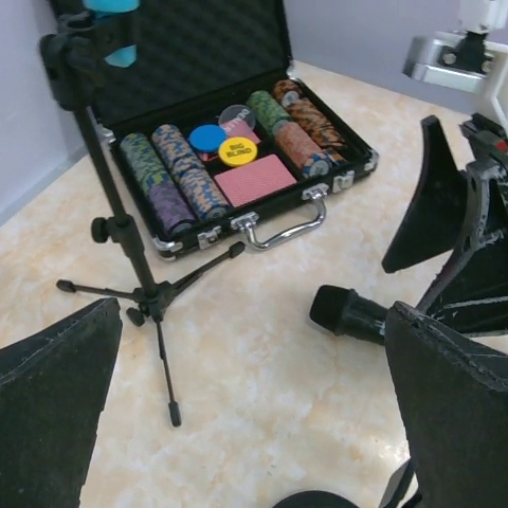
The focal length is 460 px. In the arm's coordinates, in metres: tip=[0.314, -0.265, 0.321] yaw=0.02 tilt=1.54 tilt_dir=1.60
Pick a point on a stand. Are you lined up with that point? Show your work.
Stand: pixel (76, 50)
Spot straight below the gripper: (272, 498)
Gap right in the picture ≈ -0.093 m
Gap up in the picture ≈ 0.162 m
Picture right, in the arm's axes = (cos(yaw), sin(yaw)) = (cos(0.02), sin(0.02)) = (1.000, 0.020)
Picture up, in the arm's axes = (-sin(yaw), cos(yaw)) = (-0.020, 1.000)
Move = gap right * picture right + gap up * picture up = -0.093 * (1.000, 0.020) + 0.162 * (-0.020, 1.000) = (-0.096, 0.160) m
Goal = tip + move = (0.314, -0.265) + (-0.096, 0.160) = (0.218, -0.105) m
Distance to move = sqrt((-0.096)^2 + 0.160^2) = 0.187 m
Lined up (within 0.02 m)? 0.187 >= 0.02, so no
